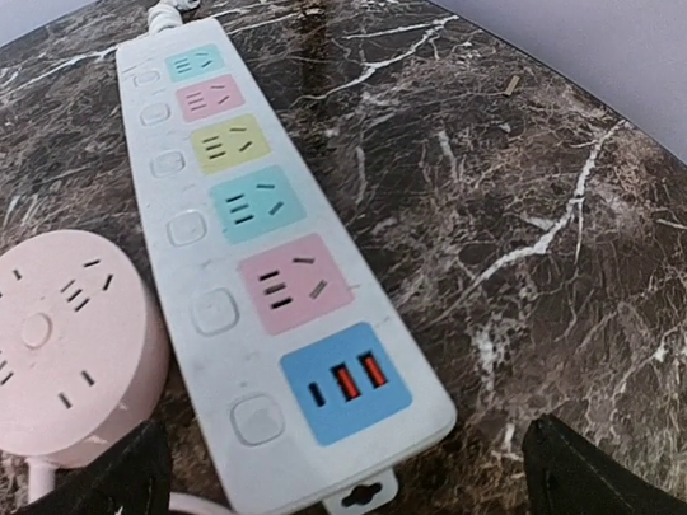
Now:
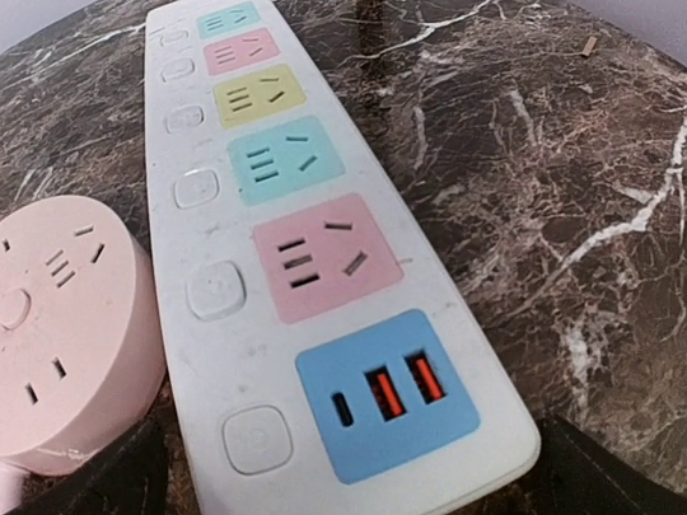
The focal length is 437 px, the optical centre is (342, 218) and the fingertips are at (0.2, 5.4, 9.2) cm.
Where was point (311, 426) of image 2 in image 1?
[295, 408]
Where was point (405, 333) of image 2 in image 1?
[357, 340]
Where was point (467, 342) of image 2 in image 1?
[401, 345]
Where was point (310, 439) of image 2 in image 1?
[296, 417]
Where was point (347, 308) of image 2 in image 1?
[315, 322]
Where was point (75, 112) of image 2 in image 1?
[52, 140]
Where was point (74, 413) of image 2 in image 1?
[106, 414]
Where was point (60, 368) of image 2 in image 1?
[88, 378]
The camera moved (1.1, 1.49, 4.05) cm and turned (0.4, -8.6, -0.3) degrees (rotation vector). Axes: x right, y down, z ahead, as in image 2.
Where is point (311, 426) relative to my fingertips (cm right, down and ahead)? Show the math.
In image 1: (295, 408)
Lens distortion: noticeable, but triangulation still works here
With the camera's turn undone = (295, 408) rotated by (-0.4, 8.6, 0.3) degrees = (360, 411)
Disparity in x = 360 - 311 = 49 px
Pixels from centre = 360 - 342 = 18 px
Depth = (focal length * move right - pixels from centre * move ahead) / disparity = (437 * 1.1 - 18 * 4.05) / 49 = (480.7 - 72.9) / 49 = 407.8 / 49 = 8.3 cm
Right of the camera: about -0.7 cm
Down from the camera: about 4.3 cm
Offset = (right, down, depth) - fingertips = (-0.7, 4.3, 8.3) - (0.2, 5.4, 9.2) = (-0.9, -1.1, -0.9) cm
Is that point where the fingertips would close? maybe
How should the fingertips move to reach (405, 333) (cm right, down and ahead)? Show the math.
In image 1: (357, 340)
Lens distortion: too large to triangulate
Depth: about 10.1 cm
Right of the camera = (x - centre x) * depth / focal length = (405 - 342) * 10.1 / 437 = 1.5 cm
Down from the camera = (y - centre y) * depth / focal length = (333 - 218) * 10.1 / 437 = 2.7 cm
Offset = (right, down, depth) - fingertips = (1.5, 2.7, 10.1) - (0.2, 5.4, 9.2) = (1.3, -2.7, 0.9) cm
Is that point where the fingertips would close? no
